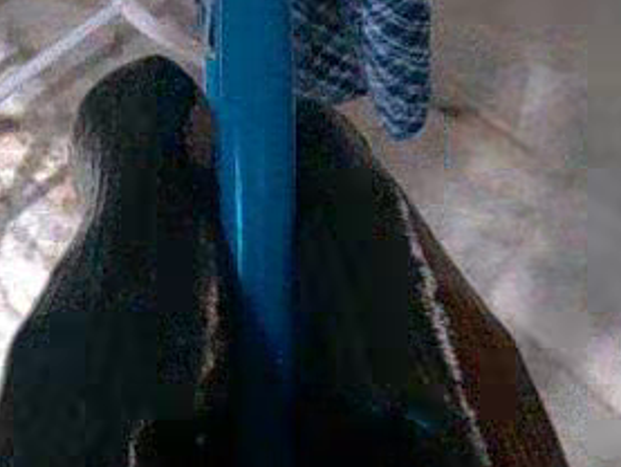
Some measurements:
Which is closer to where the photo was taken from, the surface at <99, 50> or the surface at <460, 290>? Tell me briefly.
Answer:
Closer: the surface at <460, 290>
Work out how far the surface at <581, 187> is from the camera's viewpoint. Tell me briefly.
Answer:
Close to 887 millimeters.
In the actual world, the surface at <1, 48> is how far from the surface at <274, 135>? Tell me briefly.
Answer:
About 1164 millimeters apart.
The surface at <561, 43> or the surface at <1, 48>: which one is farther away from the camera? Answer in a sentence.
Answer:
The surface at <1, 48> is further away.
